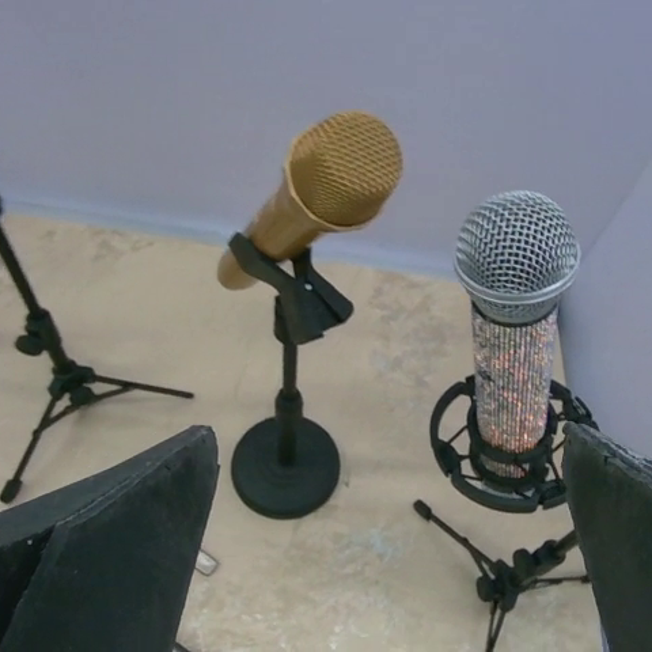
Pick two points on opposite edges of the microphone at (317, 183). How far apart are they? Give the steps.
Actual size ≈ 4.4 cm
Opposite edges: (285, 164), (373, 218)
Size in the image = √((373 - 285)² + (218 - 164)²) = 103 px
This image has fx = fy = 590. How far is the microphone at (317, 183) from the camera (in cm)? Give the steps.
Distance from the camera = focal length · actual size / size in the image = 590 · 4.4 / 103 = 25.2 cm
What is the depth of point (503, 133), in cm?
65.1
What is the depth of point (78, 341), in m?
0.65
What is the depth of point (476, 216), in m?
0.24
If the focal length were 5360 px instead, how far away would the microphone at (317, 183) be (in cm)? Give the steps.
Distance from the camera = focal length · actual size / size in the image = 5360 · 4.4 / 103 = 229.0 cm
